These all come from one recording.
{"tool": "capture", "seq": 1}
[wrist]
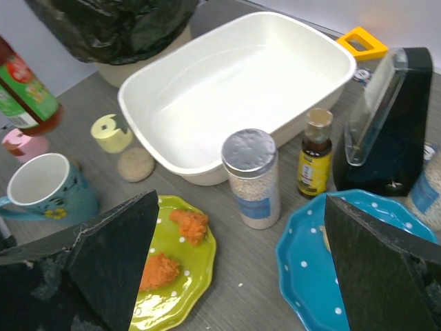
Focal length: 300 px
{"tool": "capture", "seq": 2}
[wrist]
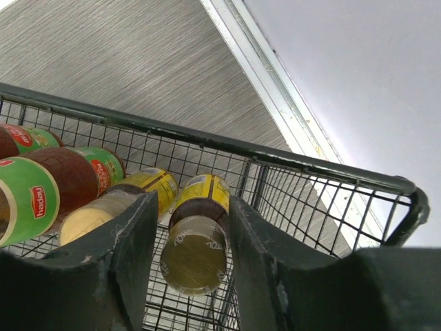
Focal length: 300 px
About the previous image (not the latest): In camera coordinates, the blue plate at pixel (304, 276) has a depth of 358 millimeters.
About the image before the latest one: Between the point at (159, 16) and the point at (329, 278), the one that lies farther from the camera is the point at (159, 16).
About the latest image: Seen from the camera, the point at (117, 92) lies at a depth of 303 millimeters.
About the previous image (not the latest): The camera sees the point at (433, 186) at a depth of 305 millimeters.
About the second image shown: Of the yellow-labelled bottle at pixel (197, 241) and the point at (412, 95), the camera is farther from the point at (412, 95).
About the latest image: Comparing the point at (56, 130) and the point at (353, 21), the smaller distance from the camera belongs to the point at (353, 21).
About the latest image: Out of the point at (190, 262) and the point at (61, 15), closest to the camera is the point at (190, 262).
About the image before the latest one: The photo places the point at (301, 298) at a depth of 344 millimeters.
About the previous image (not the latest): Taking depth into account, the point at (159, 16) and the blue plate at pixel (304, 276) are 453 millimeters apart.
